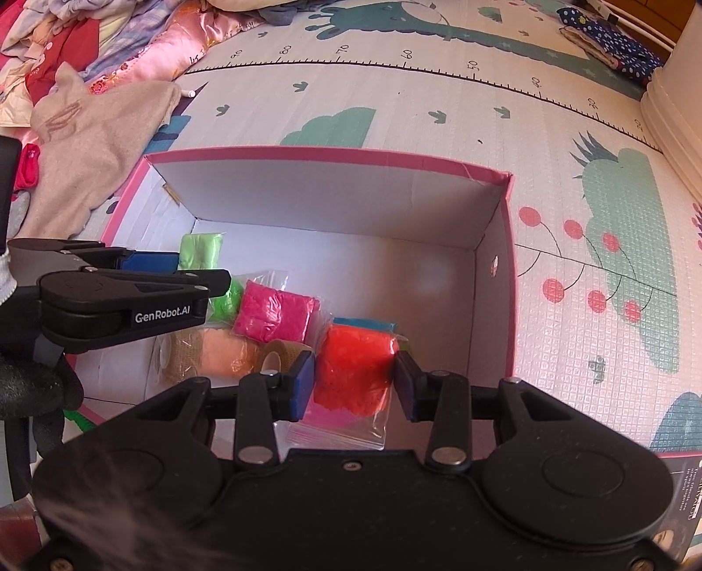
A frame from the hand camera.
point (x=323, y=155) vs point (x=340, y=56) nearer: point (x=323, y=155)
3D dist point (x=379, y=152) to point (x=535, y=291): 18.5 cm
distance camera to point (x=187, y=399): 7.4 cm
camera-to-point (x=273, y=482) distance: 4.9 cm
camera depth of point (x=535, y=291): 26.0 cm
